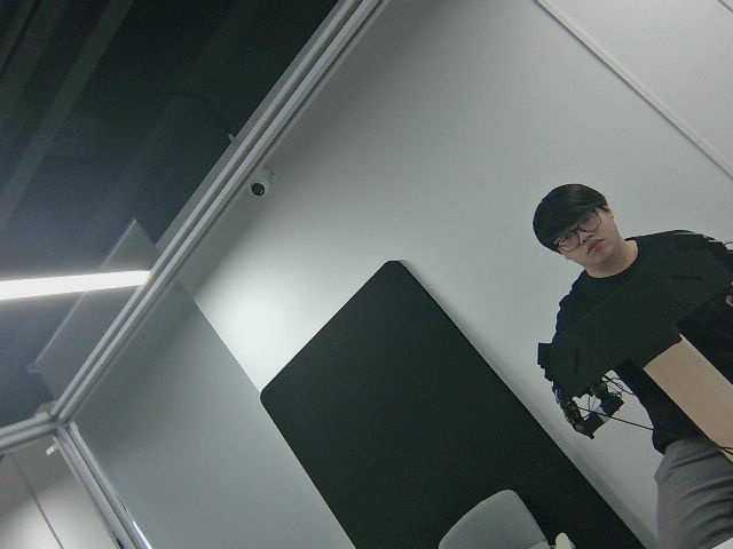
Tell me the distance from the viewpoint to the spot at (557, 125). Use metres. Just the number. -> 2.31
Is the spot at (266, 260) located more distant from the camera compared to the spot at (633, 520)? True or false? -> True
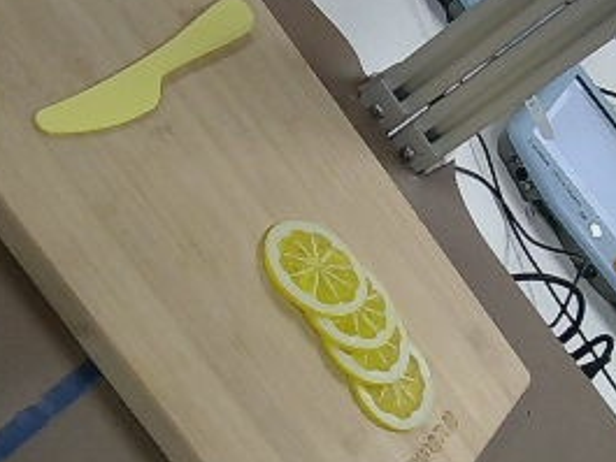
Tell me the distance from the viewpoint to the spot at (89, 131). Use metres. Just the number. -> 0.50
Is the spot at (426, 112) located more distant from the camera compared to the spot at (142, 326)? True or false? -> True
